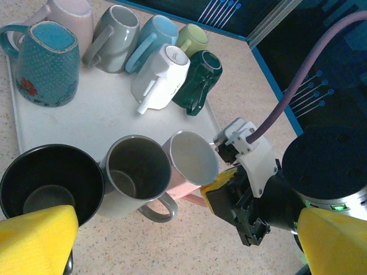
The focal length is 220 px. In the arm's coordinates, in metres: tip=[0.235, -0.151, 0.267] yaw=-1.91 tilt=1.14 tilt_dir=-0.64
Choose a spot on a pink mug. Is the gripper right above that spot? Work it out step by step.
Pink mug: pixel (188, 163)
Spot straight below the gripper: (76, 259)
Offset right in the picture ≈ 0.113 m
Offset up in the picture ≈ 0.129 m
Picture right, in the arm's axes = (cos(yaw), sin(yaw)) = (cos(-1.91), sin(-1.91)) = (-0.333, -0.943)
Picture up, in the arm's axes = (-sin(yaw), cos(yaw)) = (0.943, -0.333)
Move = offset right * picture right + offset up * picture up = 0.113 * (-0.333, -0.943) + 0.129 * (0.943, -0.333) = (0.084, -0.150) m
New position = tip + move = (0.235, -0.151) + (0.084, -0.150) = (0.319, -0.301) m
Distance to move = sqrt(0.084^2 + (-0.150)^2) = 0.172 m
Lined up (within 0.02 m)? 0.172 >= 0.02, so no
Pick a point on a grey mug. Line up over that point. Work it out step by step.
Grey mug: pixel (138, 172)
Spot straight below the gripper: (76, 259)
Offset right in the picture ≈ 0.050 m
Offset up in the picture ≈ 0.115 m
Picture right, in the arm's axes = (cos(yaw), sin(yaw)) = (cos(-1.91), sin(-1.91)) = (-0.333, -0.943)
Picture up, in the arm's axes = (-sin(yaw), cos(yaw)) = (0.943, -0.333)
Move = offset right * picture right + offset up * picture up = 0.050 * (-0.333, -0.943) + 0.115 * (0.943, -0.333) = (0.092, -0.085) m
New position = tip + move = (0.235, -0.151) + (0.092, -0.085) = (0.327, -0.236) m
Distance to move = sqrt(0.092^2 + (-0.085)^2) = 0.125 m
Lined up before the move (within 0.02 m)? 0.125 >= 0.02, so no
